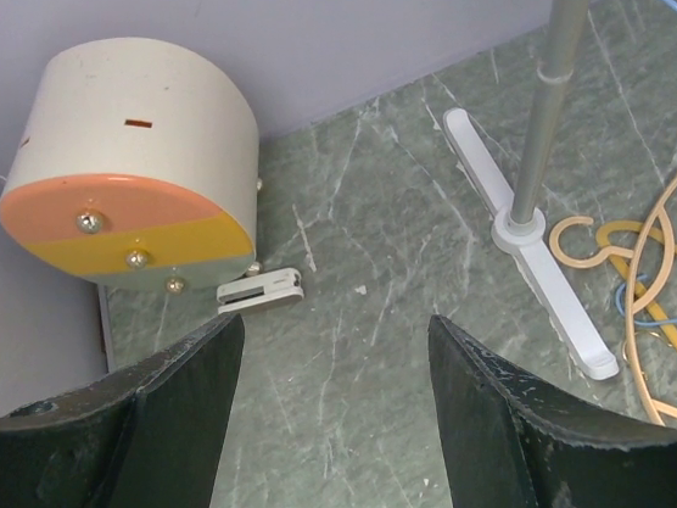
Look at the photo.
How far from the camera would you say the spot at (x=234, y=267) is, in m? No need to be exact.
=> Approximately 0.55m.
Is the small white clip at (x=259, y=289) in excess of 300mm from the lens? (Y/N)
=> Y.
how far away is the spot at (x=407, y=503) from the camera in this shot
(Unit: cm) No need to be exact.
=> Looks like 47cm.
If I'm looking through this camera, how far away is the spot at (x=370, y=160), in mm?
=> Maybe 651mm.
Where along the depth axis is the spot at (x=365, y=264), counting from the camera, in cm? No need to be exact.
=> Around 59cm.
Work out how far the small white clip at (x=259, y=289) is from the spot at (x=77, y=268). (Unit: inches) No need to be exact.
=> That's roughly 8in.
